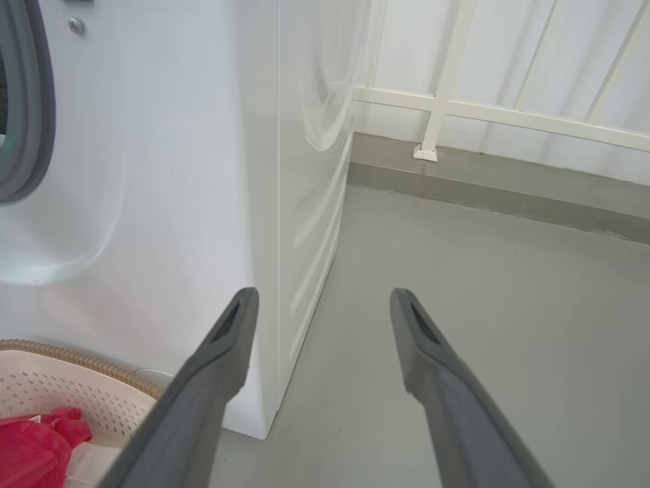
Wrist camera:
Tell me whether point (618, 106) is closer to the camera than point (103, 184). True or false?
false

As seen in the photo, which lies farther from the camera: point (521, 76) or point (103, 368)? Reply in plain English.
Point (521, 76) is further.

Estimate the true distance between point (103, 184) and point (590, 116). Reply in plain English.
Around 110.5 centimetres.

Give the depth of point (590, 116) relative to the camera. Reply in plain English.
86.4 centimetres or so.

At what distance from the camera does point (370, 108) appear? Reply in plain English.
Point (370, 108) sits about 99.8 centimetres away.

